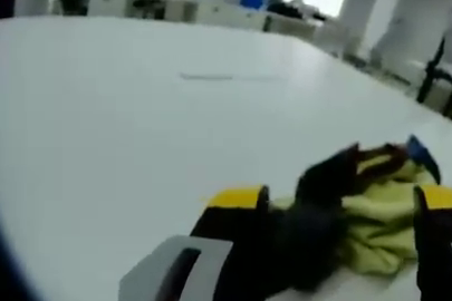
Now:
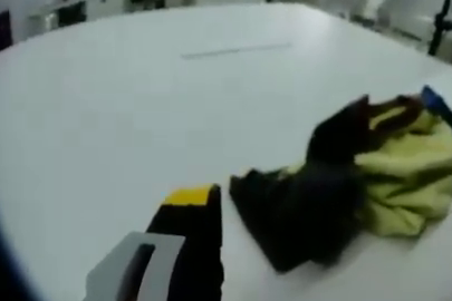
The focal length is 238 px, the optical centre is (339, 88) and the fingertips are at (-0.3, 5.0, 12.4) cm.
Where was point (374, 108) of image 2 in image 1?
[362, 154]
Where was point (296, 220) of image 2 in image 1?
[283, 251]
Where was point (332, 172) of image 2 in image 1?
[318, 211]
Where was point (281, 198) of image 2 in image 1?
[274, 230]
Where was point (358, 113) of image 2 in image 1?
[348, 158]
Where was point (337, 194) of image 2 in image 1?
[323, 231]
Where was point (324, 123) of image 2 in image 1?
[315, 166]
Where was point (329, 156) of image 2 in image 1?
[317, 196]
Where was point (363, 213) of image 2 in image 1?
[344, 251]
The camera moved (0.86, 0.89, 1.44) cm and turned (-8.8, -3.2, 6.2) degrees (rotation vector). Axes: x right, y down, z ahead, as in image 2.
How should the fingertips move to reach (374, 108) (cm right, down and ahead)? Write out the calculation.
Same point in image 1: (362, 154)
Lens distortion: small
Without the rotation = (362, 154) rotated by (8.8, 3.2, -6.2) degrees = (380, 113)
Parallax in x = 380 − 374 = 6 px, too small to triangulate
Depth by eye ≈ 27.1 cm
Right of the camera = (x − centre x) × depth / focal length = (374 − 339) × 27.1 / 238 = 4.0 cm
Down from the camera = (y − centre y) × depth / focal length = (108 − 88) × 27.1 / 238 = 2.3 cm
Offset = (right, down, depth) − fingertips = (4.0, 2.3, 27.1) − (-0.3, 5.0, 12.4) = (4.3, -2.7, 14.7) cm
If I closed now, would that point be between the fingertips? no
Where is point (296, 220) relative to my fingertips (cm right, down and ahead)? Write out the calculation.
Same point in image 1: (283, 251)
Lens distortion: too large to triangulate
Depth by eye ≈ 15.0 cm
Right of the camera ≈ -3.1 cm
Down from the camera ≈ 9.5 cm
Offset = (right, down, depth) − fingertips = (-3.1, 9.5, 15.0) − (-0.3, 5.0, 12.4) = (-2.8, 4.5, 2.6) cm
If I closed now, would that point be between the fingertips? no
